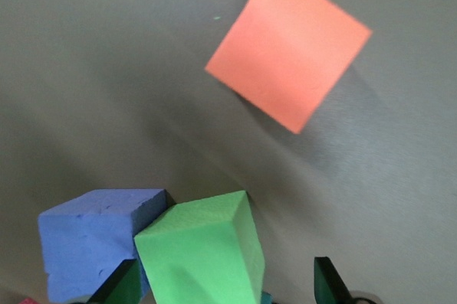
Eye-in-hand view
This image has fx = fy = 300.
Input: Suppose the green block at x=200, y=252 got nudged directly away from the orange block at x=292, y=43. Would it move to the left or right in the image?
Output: Left.
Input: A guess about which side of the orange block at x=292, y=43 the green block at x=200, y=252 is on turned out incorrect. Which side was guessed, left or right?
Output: Right.
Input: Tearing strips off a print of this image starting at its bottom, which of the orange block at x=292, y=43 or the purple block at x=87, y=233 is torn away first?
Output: The purple block.
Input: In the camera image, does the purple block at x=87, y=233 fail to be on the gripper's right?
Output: Yes.
